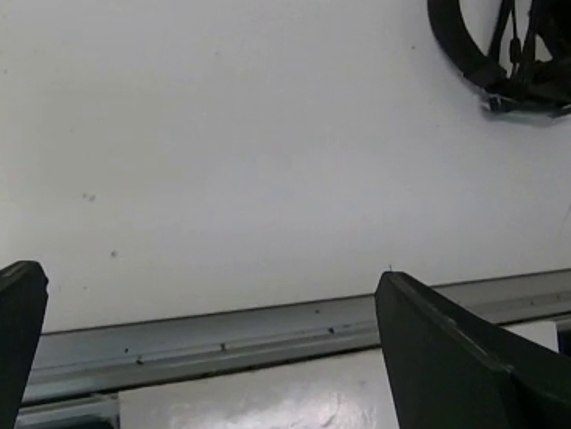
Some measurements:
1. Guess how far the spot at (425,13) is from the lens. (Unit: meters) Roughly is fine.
0.55 m
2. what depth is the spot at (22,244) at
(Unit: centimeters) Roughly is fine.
36 cm
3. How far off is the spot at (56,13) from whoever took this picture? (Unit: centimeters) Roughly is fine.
39 cm
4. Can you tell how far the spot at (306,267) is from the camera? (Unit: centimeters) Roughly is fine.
46 cm
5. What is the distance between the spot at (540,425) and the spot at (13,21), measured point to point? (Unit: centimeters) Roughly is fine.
39 cm
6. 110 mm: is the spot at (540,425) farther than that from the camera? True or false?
false
